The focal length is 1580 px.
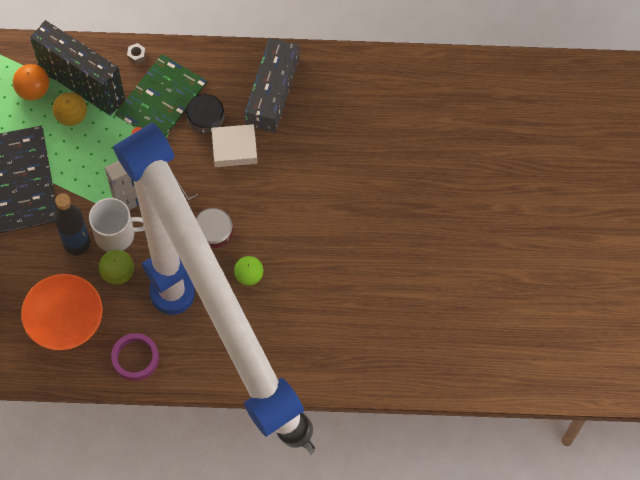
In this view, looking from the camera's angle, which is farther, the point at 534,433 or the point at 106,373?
the point at 534,433

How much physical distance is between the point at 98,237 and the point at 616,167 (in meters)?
1.163

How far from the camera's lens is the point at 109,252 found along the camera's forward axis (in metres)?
3.392

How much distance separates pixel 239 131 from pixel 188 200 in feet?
0.637

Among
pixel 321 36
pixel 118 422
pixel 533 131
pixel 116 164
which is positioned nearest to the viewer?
pixel 116 164

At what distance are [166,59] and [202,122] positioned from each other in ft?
0.643

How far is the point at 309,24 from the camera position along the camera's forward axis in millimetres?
4391

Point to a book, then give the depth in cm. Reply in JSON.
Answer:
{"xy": [161, 95], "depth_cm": 359.2}

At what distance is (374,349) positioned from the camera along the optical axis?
3380mm

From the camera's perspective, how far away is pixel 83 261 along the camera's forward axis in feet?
11.307

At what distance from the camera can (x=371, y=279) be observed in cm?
344.1

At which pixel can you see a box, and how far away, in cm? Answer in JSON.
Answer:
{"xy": [234, 145], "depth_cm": 352.4}

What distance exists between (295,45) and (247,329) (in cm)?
101.6

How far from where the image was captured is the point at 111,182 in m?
3.351

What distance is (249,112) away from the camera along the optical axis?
3516 millimetres

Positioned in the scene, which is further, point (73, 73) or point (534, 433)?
point (534, 433)

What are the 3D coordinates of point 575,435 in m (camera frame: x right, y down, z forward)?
(0.622, 0.476, 3.852)

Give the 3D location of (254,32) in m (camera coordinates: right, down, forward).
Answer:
(-0.181, -0.575, 4.379)

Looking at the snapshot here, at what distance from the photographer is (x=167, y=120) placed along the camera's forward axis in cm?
356.9
